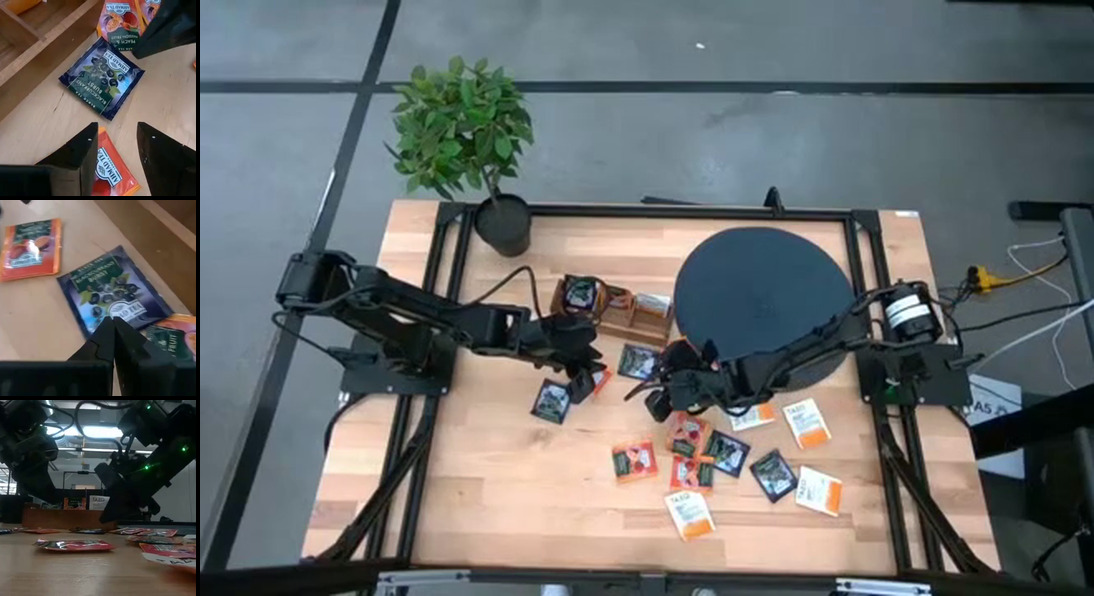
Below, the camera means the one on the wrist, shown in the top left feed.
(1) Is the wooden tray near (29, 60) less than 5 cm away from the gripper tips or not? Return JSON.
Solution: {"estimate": false}
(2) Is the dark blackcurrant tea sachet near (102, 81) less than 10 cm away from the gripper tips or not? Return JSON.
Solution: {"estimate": true}
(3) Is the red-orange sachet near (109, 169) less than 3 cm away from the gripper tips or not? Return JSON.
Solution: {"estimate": false}
